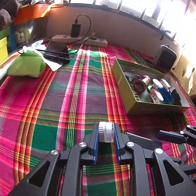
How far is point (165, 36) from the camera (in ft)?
1.267

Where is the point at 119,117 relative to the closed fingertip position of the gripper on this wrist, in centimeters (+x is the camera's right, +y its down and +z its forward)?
(2.7, -0.9, 2.4)

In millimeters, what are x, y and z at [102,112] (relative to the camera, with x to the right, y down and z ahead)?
(7, 24, 151)

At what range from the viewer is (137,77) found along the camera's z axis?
0.705 ft

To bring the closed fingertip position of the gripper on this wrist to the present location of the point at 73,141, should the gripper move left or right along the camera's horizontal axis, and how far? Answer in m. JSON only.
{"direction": "left", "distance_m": 0.043}

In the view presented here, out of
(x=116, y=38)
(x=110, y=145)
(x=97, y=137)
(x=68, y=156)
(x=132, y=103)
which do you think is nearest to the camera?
(x=68, y=156)

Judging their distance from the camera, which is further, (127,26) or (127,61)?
(127,26)

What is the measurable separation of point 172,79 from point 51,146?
40.3 centimetres

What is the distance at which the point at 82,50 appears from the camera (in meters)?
0.301

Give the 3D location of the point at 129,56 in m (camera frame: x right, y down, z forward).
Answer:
(0.146, -0.199, 0.388)

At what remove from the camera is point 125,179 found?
3.33 inches

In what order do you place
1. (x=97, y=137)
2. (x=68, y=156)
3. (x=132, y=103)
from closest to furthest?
1. (x=68, y=156)
2. (x=97, y=137)
3. (x=132, y=103)

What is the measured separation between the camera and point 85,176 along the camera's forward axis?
0.271ft

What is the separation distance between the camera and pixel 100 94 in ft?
0.583

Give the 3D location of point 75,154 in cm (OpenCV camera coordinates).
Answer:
(-1.9, 4.6, 6.4)

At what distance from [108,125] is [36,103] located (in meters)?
0.125

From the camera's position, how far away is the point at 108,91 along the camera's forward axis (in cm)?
18.7

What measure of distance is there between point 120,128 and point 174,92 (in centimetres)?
22.4

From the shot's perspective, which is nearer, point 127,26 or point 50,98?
point 50,98

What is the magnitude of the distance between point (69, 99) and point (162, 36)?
647 mm

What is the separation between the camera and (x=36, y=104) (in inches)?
5.25

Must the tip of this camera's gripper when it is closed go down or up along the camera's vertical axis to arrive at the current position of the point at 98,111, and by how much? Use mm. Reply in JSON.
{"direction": "up", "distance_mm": 19}

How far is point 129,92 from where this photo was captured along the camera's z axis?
150 millimetres

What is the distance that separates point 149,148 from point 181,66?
0.712 m

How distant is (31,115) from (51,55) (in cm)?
15.2

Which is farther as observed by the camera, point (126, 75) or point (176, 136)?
point (126, 75)

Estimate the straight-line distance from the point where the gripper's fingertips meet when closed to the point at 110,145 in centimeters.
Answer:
2.9
